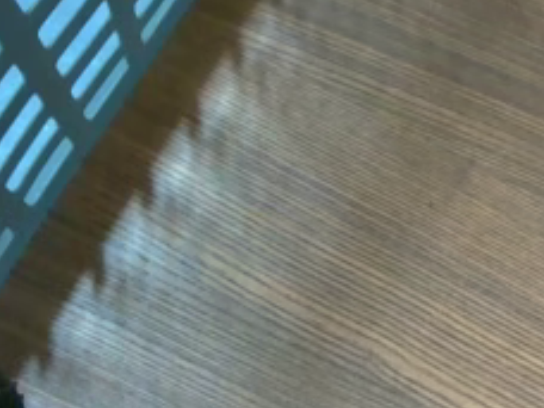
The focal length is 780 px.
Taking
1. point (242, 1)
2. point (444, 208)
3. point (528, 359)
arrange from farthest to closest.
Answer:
point (242, 1) > point (444, 208) > point (528, 359)

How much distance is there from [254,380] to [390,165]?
105 mm

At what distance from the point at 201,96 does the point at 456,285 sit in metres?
0.139

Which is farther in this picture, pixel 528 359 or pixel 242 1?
pixel 242 1

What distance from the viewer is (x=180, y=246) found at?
0.337 meters

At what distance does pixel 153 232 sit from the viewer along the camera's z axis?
1.114 feet

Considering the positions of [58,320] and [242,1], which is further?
[242,1]

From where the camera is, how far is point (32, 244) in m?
0.342

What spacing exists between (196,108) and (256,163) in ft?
0.121

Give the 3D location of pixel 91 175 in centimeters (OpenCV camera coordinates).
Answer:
(-7.3, -1.3, 34.8)

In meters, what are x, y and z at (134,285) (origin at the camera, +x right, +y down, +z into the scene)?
(-0.053, 0.032, 0.334)

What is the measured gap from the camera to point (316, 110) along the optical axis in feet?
1.145

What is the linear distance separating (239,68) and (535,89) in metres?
0.137

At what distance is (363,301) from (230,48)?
130mm

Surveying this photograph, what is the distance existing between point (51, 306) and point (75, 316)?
0.010 metres

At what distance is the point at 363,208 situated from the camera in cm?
33.5

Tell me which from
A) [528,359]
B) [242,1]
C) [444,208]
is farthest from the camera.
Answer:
[242,1]

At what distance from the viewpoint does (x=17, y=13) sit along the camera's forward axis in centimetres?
21.2

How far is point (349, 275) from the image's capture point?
0.328 m

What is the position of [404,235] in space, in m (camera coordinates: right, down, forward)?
(0.057, 0.013, 0.330)

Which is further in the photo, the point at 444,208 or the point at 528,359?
the point at 444,208

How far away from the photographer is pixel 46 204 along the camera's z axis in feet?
1.017

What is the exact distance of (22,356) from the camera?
331mm
